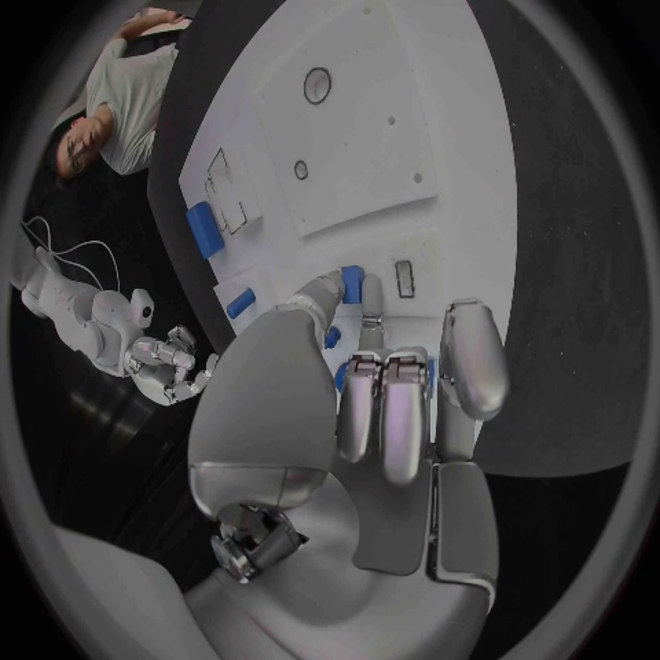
**Question:** Which is nearer in depth, pixel (440, 307) or pixel (475, 213)?
**Answer:** Pixel (475, 213), by the look of it.

**Question:** what depth is pixel (347, 289) at
Give it in inches. A rough figure will do.
**Answer:** It's roughly 5 inches from the lens.

**Question:** what is distance of pixel (422, 283) to the camera
Give it in inches. A rough figure will do.
**Answer:** About 5 inches.

**Question:** Depth reading at pixel (345, 281) in inches? A rough figure will do.
**Answer:** 5 inches.

**Question:** Estimate the camera's range to pixel (340, 209). Give it in inches. A rough figure will do.
**Answer:** About 5 inches.

**Question:** Guess how far pixel (249, 237) is from the lens. Give it in inches. A rough figure will do.
**Answer:** About 8 inches.

**Question:** Compute the norm of the vector from pixel (340, 209) to pixel (249, 237). Give it in inches. A rough figure will do.
**Answer:** That's roughly 5 inches.

**Question:** Please determine how far apart pixel (440, 307) and pixel (345, 281) are. Give it in inches. A rough figure will do.
**Answer:** Around 3 inches, point to point.

